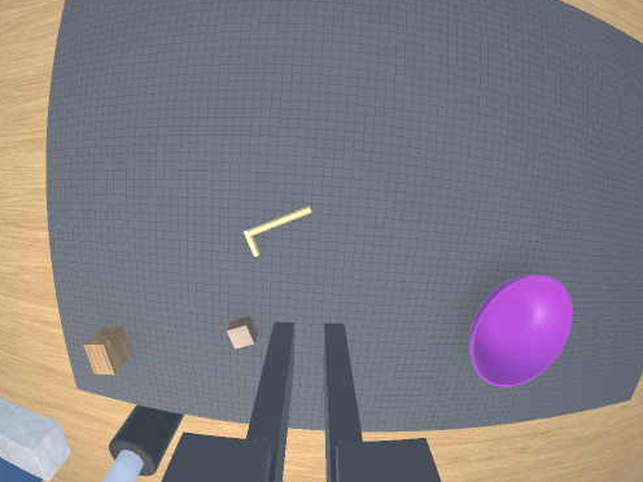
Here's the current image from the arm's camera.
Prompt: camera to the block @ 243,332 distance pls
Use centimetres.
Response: 37cm.

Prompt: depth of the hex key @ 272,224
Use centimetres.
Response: 37cm.

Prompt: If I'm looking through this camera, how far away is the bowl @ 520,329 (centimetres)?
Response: 40cm.

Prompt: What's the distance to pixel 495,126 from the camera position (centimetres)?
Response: 35cm.

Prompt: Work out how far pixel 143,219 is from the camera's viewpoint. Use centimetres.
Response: 37cm.

